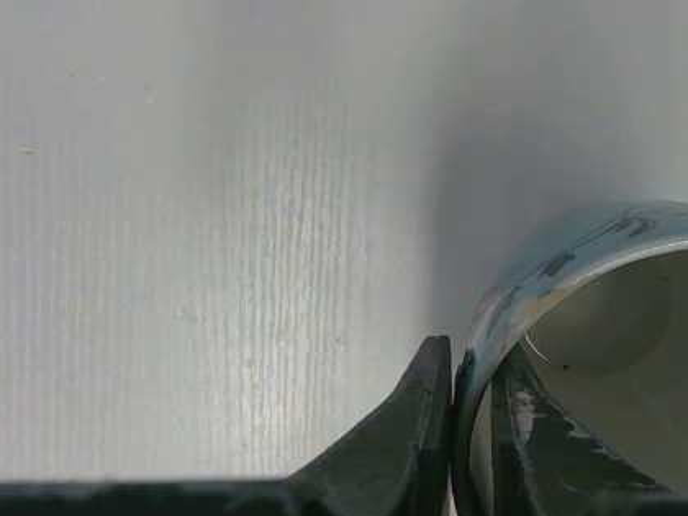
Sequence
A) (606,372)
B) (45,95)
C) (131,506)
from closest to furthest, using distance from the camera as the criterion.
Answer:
(131,506) → (606,372) → (45,95)

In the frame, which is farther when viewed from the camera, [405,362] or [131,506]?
[405,362]

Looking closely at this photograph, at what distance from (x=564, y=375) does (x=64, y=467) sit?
0.157 m

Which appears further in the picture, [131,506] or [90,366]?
[90,366]

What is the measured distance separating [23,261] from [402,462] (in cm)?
17.7

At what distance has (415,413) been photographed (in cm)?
9.8

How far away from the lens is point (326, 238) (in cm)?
21.7

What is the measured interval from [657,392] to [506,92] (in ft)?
0.315

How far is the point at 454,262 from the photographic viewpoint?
21.4cm

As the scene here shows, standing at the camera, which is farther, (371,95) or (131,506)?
(371,95)

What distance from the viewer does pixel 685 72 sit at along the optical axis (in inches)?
7.73

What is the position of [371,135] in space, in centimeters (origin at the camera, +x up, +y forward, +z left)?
(3.6, 21.0, -0.9)

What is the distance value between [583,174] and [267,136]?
0.309ft

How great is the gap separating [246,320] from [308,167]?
5.0 centimetres

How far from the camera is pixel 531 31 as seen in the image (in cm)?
20.0

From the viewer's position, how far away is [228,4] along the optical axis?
0.685 ft

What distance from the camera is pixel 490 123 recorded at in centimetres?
20.6

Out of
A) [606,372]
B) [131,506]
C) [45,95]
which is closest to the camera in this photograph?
[131,506]

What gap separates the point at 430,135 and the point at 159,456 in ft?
0.427

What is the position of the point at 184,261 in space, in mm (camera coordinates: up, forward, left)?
(-1, 223, 46)

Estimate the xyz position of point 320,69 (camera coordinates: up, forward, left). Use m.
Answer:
(0.054, 0.209, 0.006)

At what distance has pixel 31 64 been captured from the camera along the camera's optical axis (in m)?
0.218

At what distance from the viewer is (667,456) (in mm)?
163
